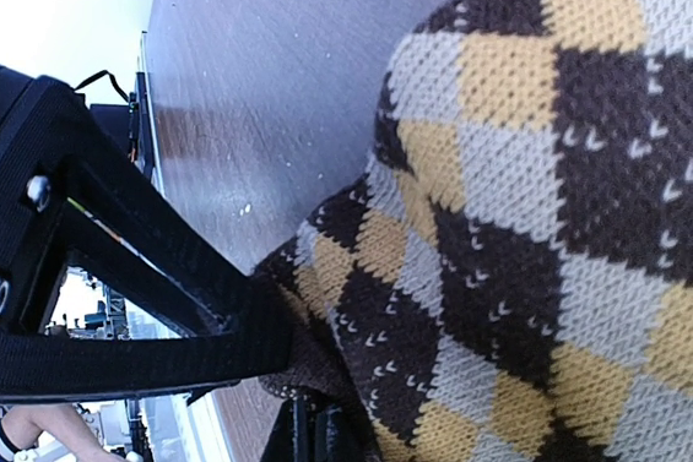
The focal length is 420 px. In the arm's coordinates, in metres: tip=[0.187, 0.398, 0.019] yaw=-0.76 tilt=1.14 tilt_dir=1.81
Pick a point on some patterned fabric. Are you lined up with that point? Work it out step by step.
Patterned fabric: pixel (492, 288)
Where the gripper would land if lowered vertically: (349, 408)
Offset right in the picture ≈ 0.051 m
Offset up in the picture ≈ 0.038 m
Picture right, in the arm's axes = (cos(yaw), sin(yaw)) = (cos(-0.76), sin(-0.76)) = (0.725, -0.689)
Picture up, in the arm's axes = (-sin(yaw), cos(yaw)) = (0.689, 0.725)
Move = offset right · picture right + offset up · picture up = 0.051 · (0.725, -0.689) + 0.038 · (0.689, 0.725) = (0.063, -0.008) m
Target = tip + move = (0.187, 0.398) + (0.063, -0.008) = (0.250, 0.390) m
Length of the move = √(0.063² + (-0.008)²) = 0.064 m
Lined up (within 0.02 m)? 0.064 ≥ 0.02, so no
